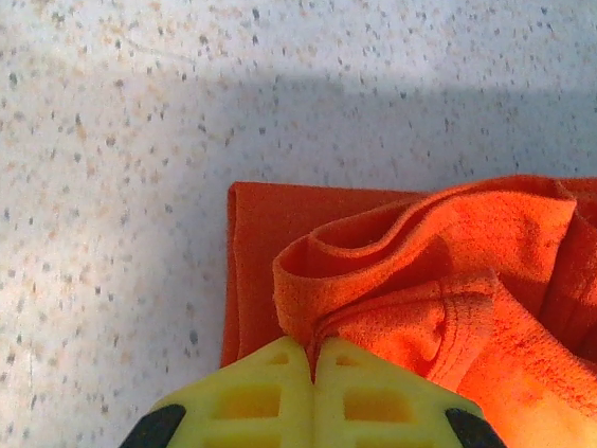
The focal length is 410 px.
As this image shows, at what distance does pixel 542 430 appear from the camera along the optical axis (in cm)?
11.1

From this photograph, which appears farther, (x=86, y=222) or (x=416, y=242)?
(x=86, y=222)

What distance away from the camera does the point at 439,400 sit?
0.064 meters

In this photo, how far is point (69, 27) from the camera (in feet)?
0.517

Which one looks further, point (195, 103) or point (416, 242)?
point (195, 103)

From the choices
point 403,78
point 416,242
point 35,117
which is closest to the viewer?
point 416,242

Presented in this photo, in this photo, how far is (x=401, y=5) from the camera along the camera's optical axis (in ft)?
0.657

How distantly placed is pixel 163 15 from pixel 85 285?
0.370ft

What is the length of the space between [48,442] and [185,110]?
0.136 meters

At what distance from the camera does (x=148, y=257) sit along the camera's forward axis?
0.165 metres

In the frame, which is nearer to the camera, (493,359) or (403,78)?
(493,359)

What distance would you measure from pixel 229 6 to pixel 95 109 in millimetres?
71

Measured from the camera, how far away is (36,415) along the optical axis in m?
0.154

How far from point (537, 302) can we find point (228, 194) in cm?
11.8

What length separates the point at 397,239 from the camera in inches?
4.09

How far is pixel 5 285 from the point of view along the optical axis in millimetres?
151

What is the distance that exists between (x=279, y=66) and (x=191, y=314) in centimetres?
11.3

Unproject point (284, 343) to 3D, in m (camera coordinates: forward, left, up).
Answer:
(0.087, 0.003, -0.025)

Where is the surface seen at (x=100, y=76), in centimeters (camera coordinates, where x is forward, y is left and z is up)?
(16.1, 7.8, 5.8)

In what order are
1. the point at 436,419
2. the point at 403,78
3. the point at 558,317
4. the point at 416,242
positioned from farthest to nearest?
the point at 403,78 > the point at 558,317 > the point at 416,242 > the point at 436,419

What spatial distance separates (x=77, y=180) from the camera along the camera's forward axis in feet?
0.520

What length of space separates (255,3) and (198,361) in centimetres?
15.5

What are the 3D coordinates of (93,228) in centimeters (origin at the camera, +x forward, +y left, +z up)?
(16.0, 7.9, -0.2)
